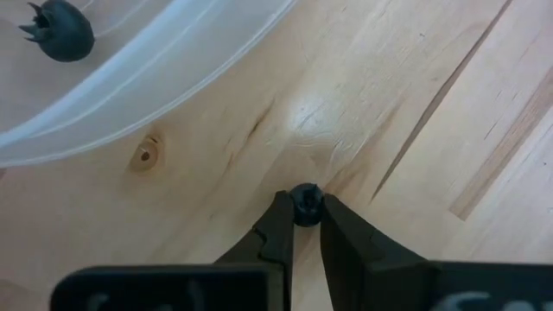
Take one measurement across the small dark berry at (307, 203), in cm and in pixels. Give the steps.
Physical size ≈ 1.6 cm
Opposite edges: (305, 183), (311, 226)
Apparent size = √((311 − 305)² + (226 − 183)²) = 43 px
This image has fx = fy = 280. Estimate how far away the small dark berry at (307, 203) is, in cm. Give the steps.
Depth = focal length × physical size / apparent size = 280 × 1.6 / 43 = 10.4 cm
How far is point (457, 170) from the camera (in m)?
0.129
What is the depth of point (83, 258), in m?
0.116
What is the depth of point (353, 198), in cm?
12.5
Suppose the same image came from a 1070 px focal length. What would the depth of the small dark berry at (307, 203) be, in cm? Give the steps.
Depth = focal length × physical size / apparent size = 1070 × 1.6 / 43 = 39.8 cm
